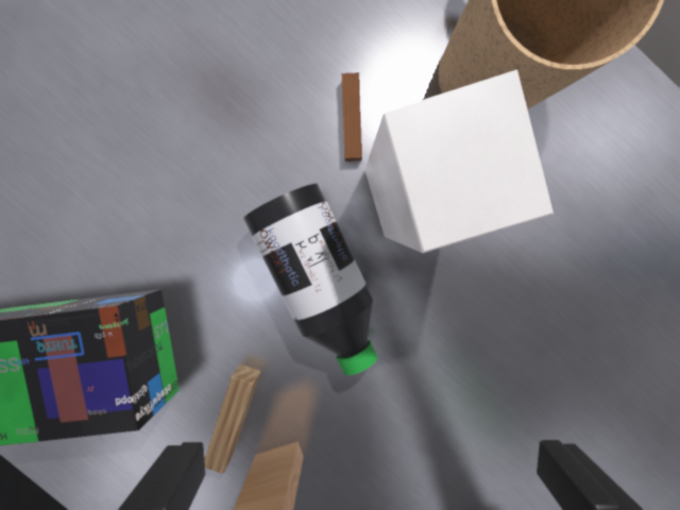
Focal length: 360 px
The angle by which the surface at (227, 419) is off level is 0°.
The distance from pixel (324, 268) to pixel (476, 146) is 13.5 centimeters.
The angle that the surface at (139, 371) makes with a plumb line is 0°.
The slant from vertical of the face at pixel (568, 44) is 2°.
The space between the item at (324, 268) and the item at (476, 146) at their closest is 3.1 centimeters.
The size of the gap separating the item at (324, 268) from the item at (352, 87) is 3.1 centimeters.
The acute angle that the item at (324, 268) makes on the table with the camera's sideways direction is 64°.
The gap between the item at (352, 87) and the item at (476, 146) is 0.8 centimeters.
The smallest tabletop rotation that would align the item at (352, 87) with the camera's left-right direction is 88°.
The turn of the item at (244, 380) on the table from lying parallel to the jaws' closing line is 71°.
